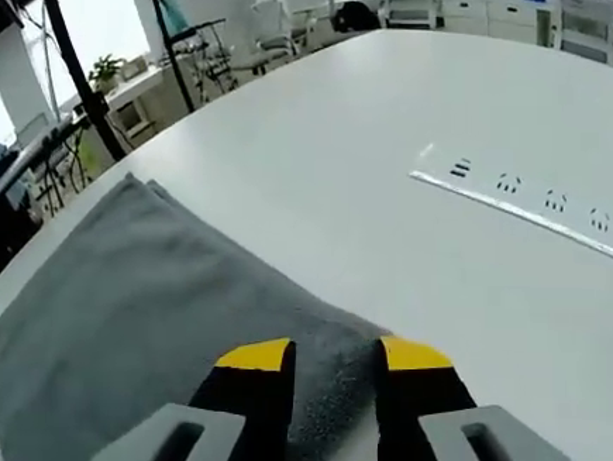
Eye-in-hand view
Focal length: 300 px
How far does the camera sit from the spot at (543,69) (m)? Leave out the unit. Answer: 0.344
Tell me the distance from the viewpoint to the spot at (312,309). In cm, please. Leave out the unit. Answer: 16.9
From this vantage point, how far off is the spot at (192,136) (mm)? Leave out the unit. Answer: 430
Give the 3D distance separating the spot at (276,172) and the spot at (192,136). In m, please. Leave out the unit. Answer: 0.227
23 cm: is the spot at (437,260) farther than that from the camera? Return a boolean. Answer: False
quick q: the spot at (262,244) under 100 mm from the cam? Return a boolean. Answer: False
